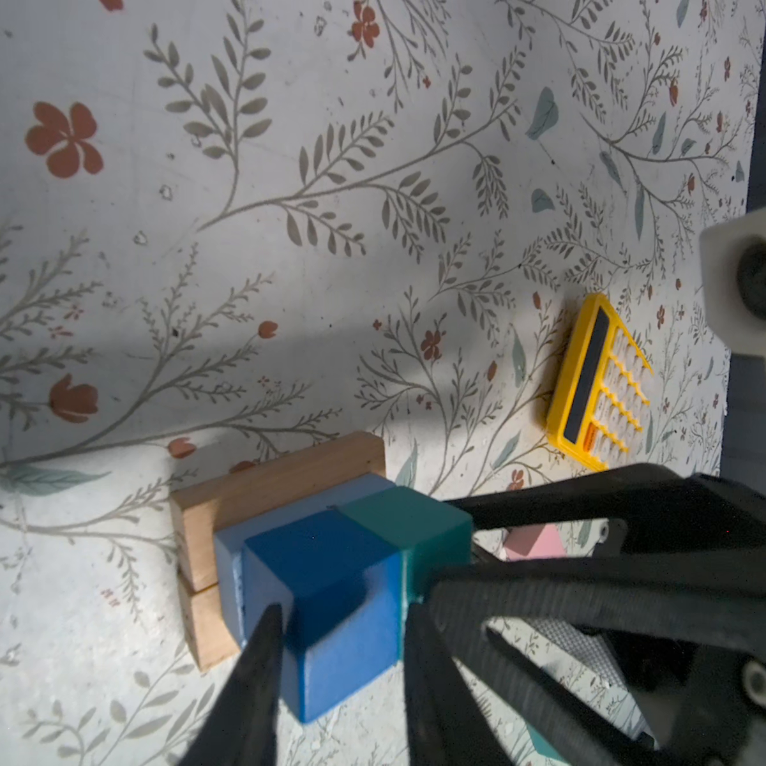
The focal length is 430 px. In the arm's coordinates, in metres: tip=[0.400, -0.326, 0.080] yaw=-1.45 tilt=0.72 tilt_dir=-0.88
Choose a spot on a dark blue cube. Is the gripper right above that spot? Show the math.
Dark blue cube: at (316, 556)
Going straight down, the gripper lands at: (331, 624)
Error right in the picture ~ 0.003 m
Error up in the picture ~ 0.010 m
Picture right, in the arm's axes = (cos(yaw), sin(yaw)) = (cos(-1.45), sin(-1.45)) = (0.121, -0.993)
Picture up, in the arm's axes = (-sin(yaw), cos(yaw)) = (0.993, 0.121)
Move = error right * picture right + error up * picture up = 0.003 * (0.121, -0.993) + 0.010 * (0.993, 0.121) = (0.010, -0.002) m
New position = tip + move = (0.400, -0.326) + (0.010, -0.002) = (0.410, -0.328) m
Length of the move = sqrt(0.010**2 + (-0.002)**2) = 0.010 m
Lined up (within 0.02 m)? 0.010 < 0.02, so yes
